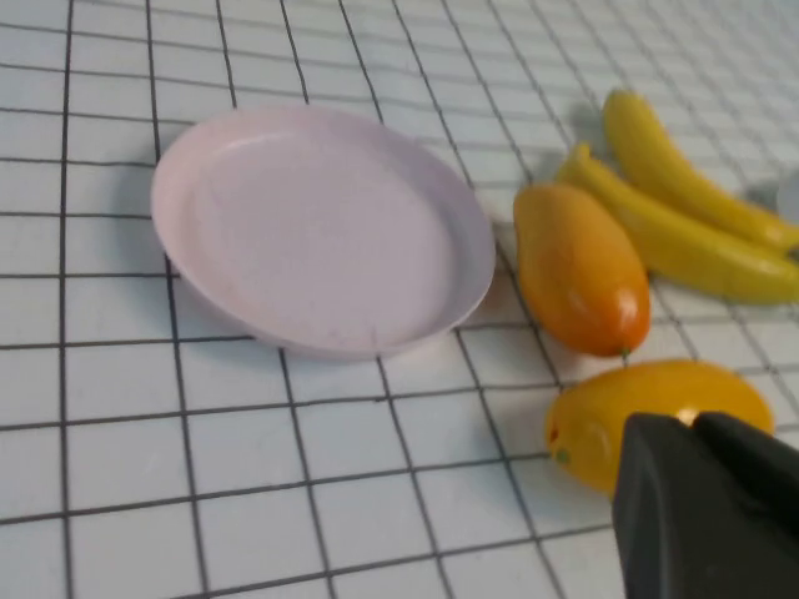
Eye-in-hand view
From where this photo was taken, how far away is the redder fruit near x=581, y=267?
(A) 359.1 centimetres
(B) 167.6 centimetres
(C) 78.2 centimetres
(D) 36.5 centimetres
D
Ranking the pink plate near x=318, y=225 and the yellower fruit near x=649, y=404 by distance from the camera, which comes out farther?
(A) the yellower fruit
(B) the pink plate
B
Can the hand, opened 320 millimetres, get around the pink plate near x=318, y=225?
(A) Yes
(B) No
A
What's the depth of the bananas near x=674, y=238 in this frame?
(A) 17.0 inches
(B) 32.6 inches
A
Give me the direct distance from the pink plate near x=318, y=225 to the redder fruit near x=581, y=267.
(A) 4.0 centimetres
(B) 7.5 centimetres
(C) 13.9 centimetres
C
